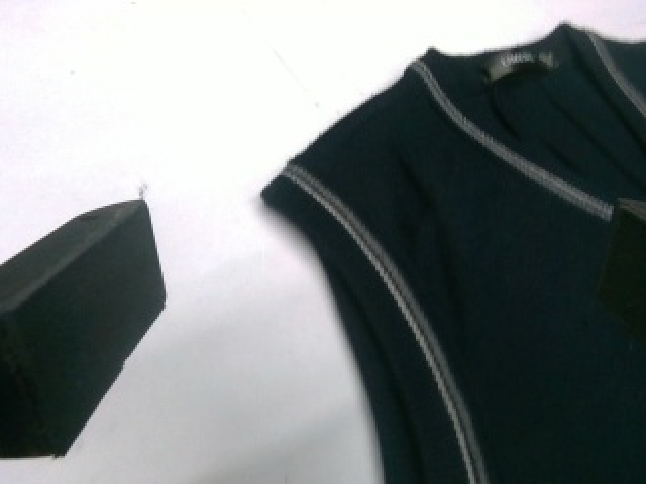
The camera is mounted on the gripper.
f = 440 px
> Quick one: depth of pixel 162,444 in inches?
5.7 inches.
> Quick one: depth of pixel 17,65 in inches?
9.4 inches.
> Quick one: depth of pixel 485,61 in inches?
11.5 inches.
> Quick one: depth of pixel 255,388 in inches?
6.1 inches.
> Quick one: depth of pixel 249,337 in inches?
6.5 inches.
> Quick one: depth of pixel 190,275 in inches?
7.0 inches.
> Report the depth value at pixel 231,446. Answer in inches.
5.7 inches.
